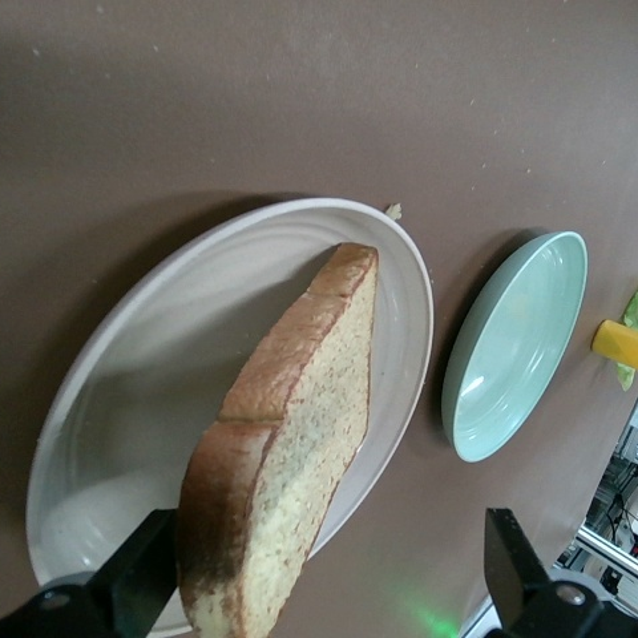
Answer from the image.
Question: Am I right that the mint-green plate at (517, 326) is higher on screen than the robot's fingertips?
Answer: Yes.

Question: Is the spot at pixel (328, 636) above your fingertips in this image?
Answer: No.

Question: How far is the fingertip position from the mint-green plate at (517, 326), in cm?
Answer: 31.0 centimeters.

